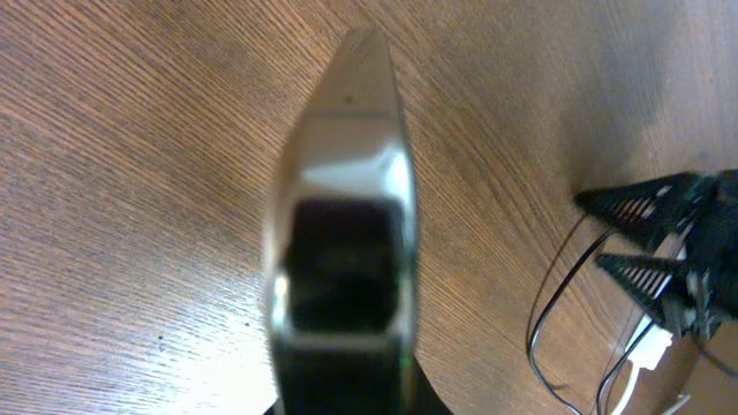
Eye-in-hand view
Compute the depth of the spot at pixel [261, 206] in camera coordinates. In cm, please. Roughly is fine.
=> Roughly 18 cm.
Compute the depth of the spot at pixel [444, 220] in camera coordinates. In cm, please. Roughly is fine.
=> Roughly 25 cm.
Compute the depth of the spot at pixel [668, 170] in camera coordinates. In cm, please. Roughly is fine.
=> Roughly 42 cm.
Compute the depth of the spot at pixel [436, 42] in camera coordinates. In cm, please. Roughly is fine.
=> Roughly 21 cm.
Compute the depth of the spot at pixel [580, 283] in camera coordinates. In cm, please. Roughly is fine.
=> Roughly 37 cm.
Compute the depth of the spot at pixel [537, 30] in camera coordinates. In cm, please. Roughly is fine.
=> Roughly 25 cm.
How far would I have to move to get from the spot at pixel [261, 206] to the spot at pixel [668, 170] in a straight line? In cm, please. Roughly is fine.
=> I'd say 46 cm.
